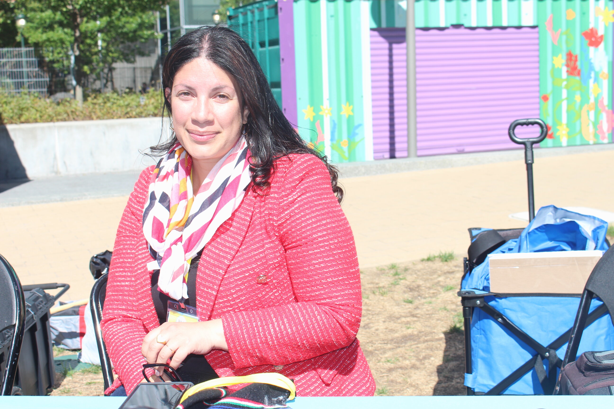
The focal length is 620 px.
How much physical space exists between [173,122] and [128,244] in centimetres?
44

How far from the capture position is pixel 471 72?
1156 centimetres

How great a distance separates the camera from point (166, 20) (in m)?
20.4

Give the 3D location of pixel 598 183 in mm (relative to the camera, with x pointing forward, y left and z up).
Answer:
(8445, -4003, 284)

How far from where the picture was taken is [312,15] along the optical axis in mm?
10148

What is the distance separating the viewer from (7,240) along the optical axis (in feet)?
21.4

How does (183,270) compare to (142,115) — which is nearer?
(183,270)

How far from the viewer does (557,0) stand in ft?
38.1

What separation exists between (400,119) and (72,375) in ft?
28.4

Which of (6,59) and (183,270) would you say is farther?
(6,59)

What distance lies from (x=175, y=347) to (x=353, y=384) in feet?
1.79

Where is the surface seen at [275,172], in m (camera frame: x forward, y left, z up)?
(1.87, 0.09, 0.10)

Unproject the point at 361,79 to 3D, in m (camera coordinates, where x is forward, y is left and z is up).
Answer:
(10.65, -0.94, 2.16)

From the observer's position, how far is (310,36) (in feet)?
33.5

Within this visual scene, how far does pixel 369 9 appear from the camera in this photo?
1057cm

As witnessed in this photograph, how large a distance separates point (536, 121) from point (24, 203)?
7271mm

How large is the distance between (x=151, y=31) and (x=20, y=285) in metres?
16.0

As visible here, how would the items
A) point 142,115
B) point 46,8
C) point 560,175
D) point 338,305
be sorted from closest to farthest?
1. point 338,305
2. point 560,175
3. point 142,115
4. point 46,8

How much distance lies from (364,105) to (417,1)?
2.10m

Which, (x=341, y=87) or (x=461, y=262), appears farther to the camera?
(x=341, y=87)

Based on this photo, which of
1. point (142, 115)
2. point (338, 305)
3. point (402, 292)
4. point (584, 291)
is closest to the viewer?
point (338, 305)

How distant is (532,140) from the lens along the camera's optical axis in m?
3.29

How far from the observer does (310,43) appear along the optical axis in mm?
10227
